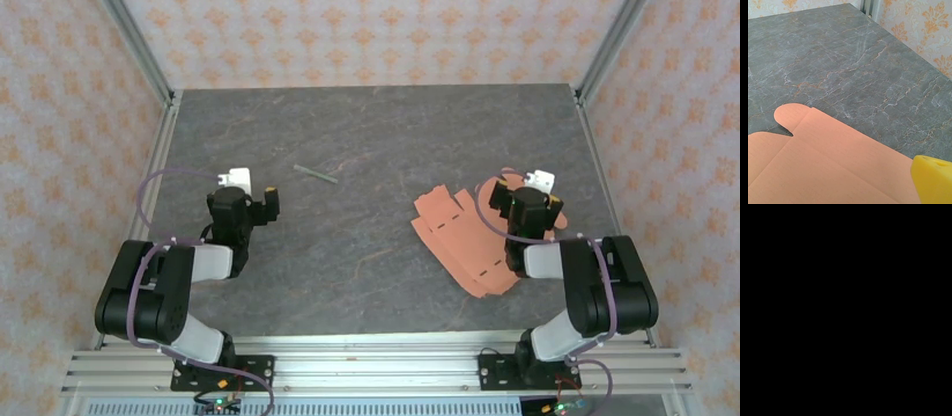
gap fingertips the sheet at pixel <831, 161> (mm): 74
